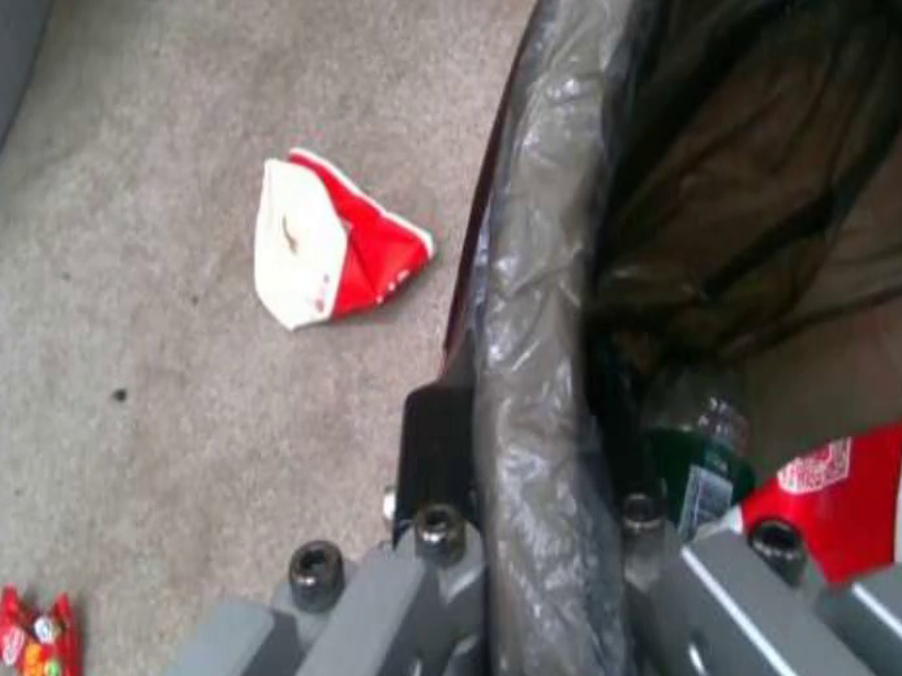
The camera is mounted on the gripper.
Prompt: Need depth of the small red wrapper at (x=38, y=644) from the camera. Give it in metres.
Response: 0.447

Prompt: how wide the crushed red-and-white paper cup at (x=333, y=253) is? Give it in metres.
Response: 0.127

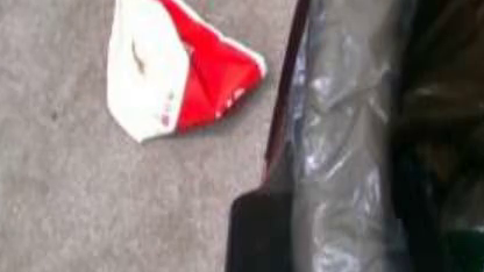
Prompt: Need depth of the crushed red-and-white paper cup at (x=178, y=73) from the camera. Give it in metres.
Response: 0.514

